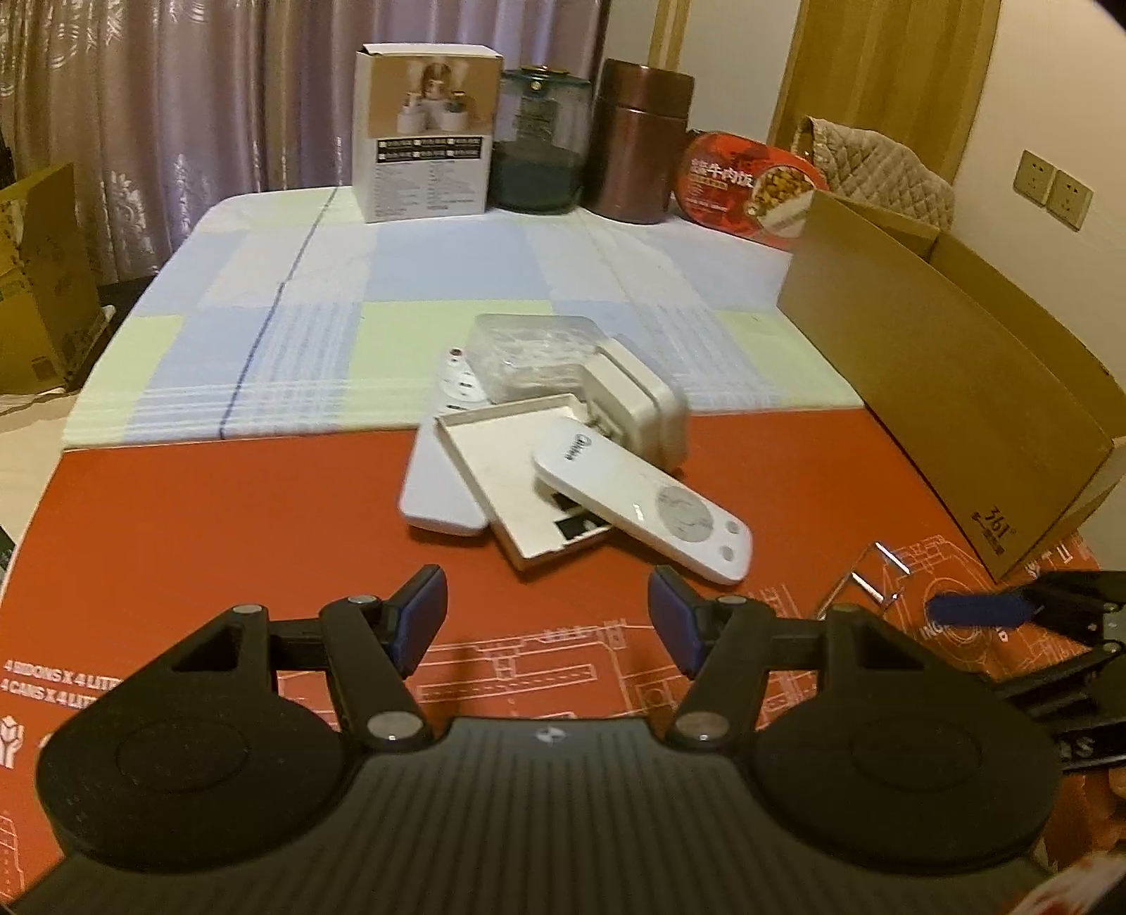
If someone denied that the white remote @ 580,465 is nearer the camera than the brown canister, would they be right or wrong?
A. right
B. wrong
B
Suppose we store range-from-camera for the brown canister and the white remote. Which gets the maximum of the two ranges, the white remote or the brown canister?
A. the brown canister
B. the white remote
A
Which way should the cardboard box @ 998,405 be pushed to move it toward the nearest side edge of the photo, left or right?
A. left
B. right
B
